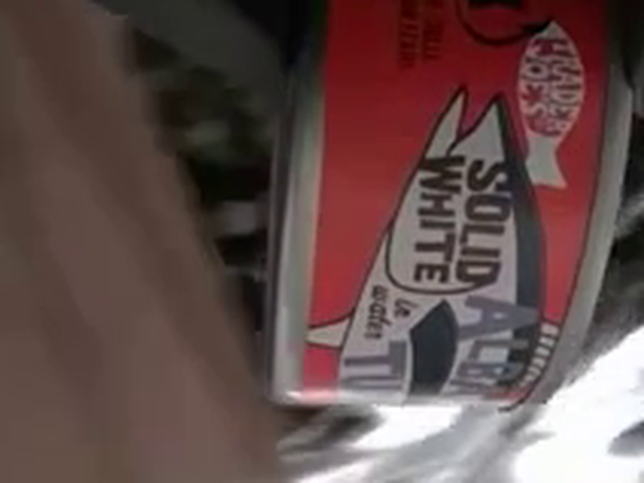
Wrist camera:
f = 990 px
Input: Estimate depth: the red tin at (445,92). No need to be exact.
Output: Close to 90 millimetres.
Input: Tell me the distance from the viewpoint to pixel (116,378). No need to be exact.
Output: Roughly 1712 millimetres from the viewpoint.
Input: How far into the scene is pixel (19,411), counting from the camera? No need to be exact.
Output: Close to 1663 millimetres.
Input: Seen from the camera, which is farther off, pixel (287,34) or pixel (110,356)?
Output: Pixel (110,356) is further.
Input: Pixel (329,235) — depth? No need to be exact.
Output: Maybe 94 millimetres.
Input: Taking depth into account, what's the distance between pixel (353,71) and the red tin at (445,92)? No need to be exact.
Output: I get 8 millimetres.
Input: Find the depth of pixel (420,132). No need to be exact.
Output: 91 millimetres from the camera.
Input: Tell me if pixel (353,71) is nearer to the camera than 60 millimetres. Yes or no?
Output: no
